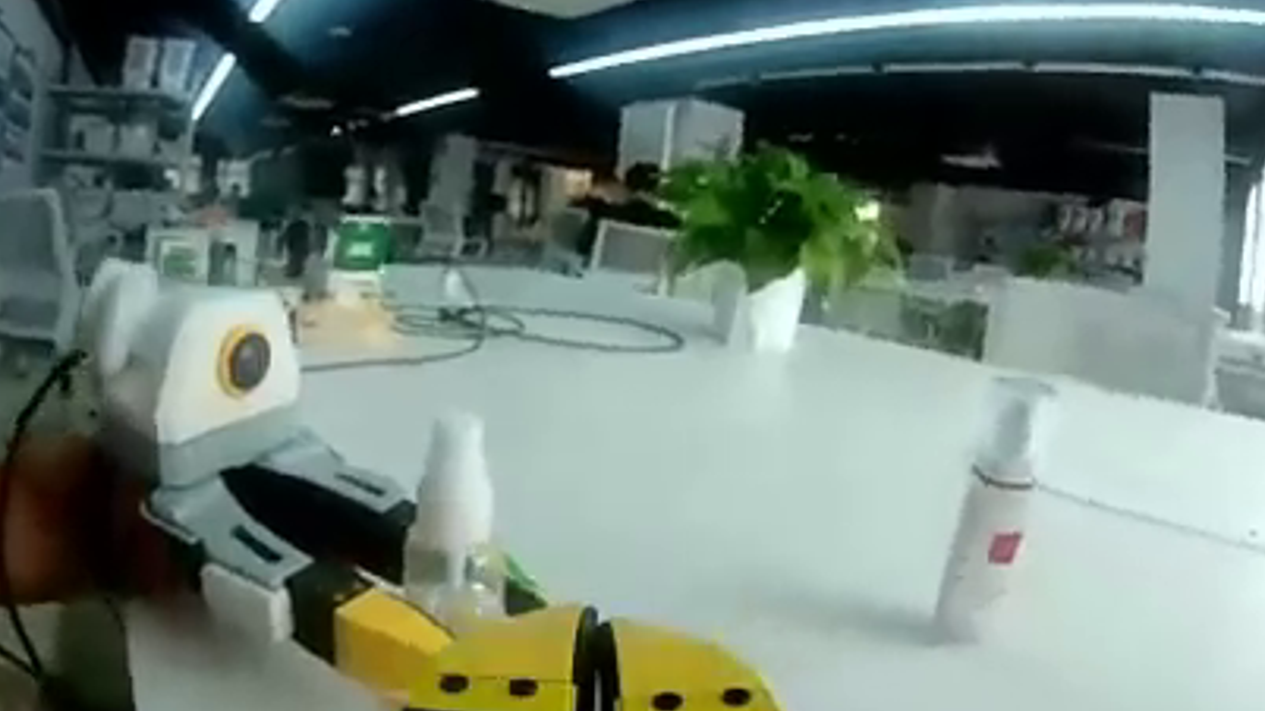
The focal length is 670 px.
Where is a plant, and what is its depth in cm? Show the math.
Location: (763, 212)
Edges: (762, 150), (787, 270)
Size in pixels = √((787 - 762)² + (270 - 150)²) = 123 px
True size ≈ 18.2 cm
Distance from the camera = focal length · true size / size in pixels = 670 · 18.2 / 123 = 99.1 cm
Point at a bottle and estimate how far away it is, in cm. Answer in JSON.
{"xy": [454, 574], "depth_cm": 18.8}
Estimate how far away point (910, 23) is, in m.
3.750
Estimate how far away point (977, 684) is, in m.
0.210
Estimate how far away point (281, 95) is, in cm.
504.0
